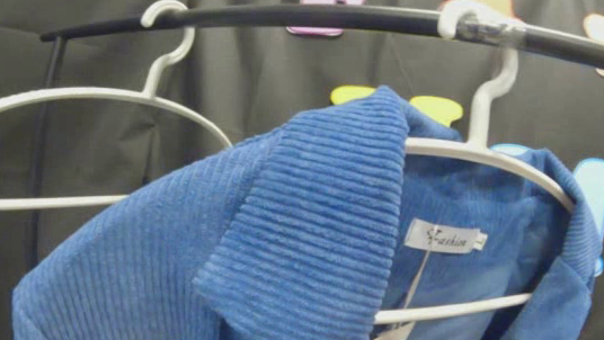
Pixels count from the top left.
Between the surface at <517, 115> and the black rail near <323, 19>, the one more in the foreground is the black rail near <323, 19>.
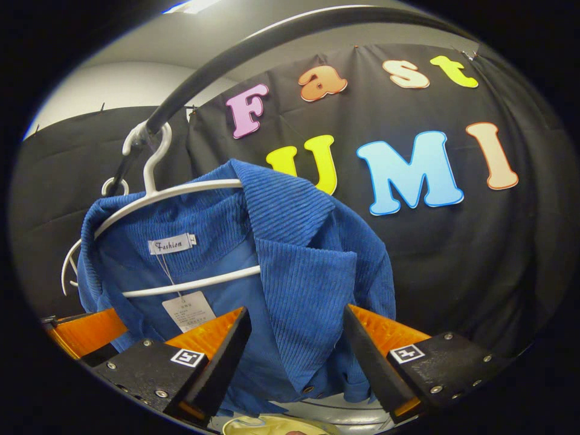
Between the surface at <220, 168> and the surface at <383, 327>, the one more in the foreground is the surface at <383, 327>.
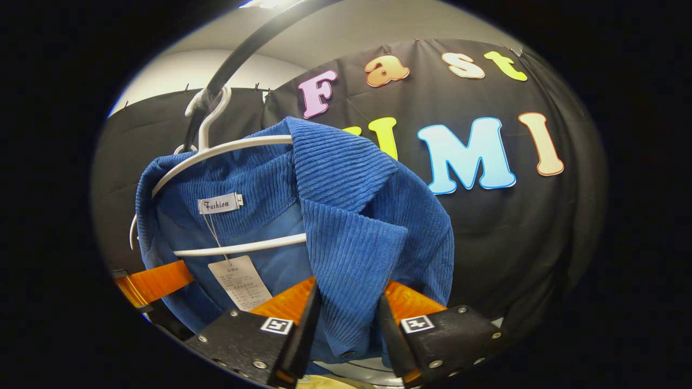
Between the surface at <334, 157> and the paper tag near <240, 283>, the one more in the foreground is the surface at <334, 157>.
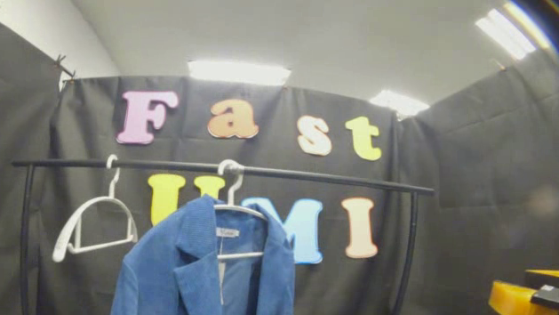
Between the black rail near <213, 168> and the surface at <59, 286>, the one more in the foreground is the black rail near <213, 168>.
